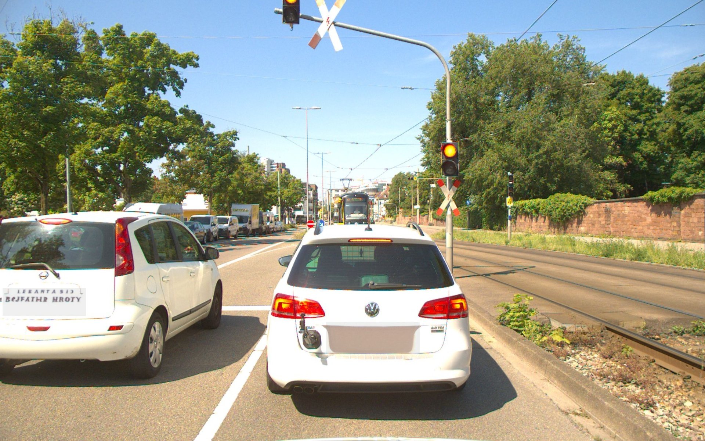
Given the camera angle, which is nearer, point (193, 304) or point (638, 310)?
point (193, 304)

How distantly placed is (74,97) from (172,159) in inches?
817

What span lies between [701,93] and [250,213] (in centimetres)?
6012

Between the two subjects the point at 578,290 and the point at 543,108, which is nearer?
the point at 578,290

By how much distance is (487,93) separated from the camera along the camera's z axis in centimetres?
5576

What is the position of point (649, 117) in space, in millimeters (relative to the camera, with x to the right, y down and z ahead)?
(38213, -12489, 77757)

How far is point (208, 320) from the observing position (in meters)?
8.03

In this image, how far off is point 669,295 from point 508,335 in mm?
4344

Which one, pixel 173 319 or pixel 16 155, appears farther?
pixel 16 155

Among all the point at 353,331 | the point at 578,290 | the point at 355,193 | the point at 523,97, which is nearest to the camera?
the point at 353,331

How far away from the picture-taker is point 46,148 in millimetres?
22549

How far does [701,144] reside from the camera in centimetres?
7902

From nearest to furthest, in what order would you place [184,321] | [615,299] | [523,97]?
[184,321] → [615,299] → [523,97]

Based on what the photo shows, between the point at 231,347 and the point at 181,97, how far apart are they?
3120 centimetres

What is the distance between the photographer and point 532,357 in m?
6.30

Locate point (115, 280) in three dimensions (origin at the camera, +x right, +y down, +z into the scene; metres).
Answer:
(-2.27, 0.57, 5.55)

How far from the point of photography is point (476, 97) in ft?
181

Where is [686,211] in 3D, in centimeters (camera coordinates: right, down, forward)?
(1418, -23, 2562)

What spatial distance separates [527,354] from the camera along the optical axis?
6.62 metres

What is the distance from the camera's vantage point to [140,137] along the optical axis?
3070 cm

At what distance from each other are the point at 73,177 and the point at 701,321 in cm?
2929

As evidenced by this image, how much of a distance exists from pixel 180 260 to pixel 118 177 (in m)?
33.0

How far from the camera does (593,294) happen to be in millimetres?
10435
